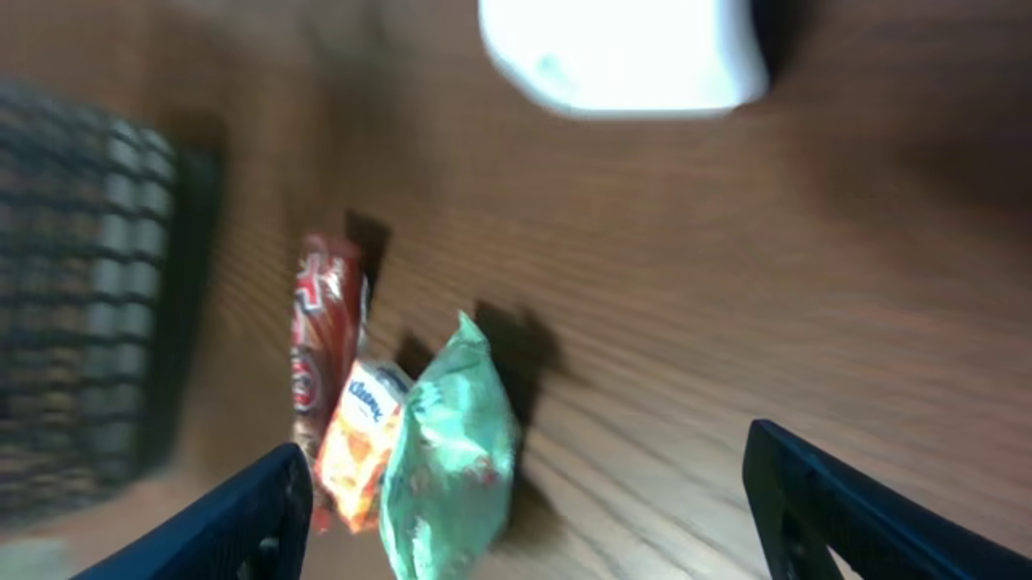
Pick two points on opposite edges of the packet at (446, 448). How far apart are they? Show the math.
Physical size ≈ 5.2 cm
Edge pixels: (397, 441), (514, 458)
Apparent size = √((514 − 397)² + (458 − 441)²) = 118 px
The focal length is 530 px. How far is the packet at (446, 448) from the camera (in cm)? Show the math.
Depth = focal length × physical size ÷ apparent size = 530 × 5.2 ÷ 118 = 23.4 cm
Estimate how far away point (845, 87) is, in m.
0.164
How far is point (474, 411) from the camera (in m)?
0.202
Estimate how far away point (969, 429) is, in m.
0.141
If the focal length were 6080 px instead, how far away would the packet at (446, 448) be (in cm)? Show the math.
Depth = focal length × physical size ÷ apparent size = 6080 × 5.2 ÷ 118 = 267.9 cm
